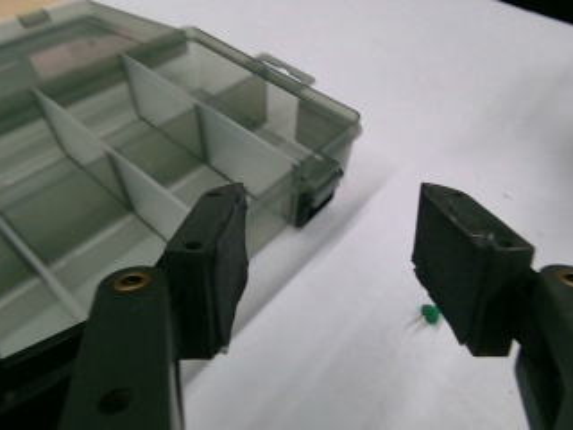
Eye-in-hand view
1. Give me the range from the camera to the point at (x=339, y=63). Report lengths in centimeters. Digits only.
30.1
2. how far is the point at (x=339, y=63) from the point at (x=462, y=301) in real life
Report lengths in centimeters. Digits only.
25.8
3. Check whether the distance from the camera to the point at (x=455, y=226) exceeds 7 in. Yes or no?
no
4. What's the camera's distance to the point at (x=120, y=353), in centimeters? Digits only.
5.7
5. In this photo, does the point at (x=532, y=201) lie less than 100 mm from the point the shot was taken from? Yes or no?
no
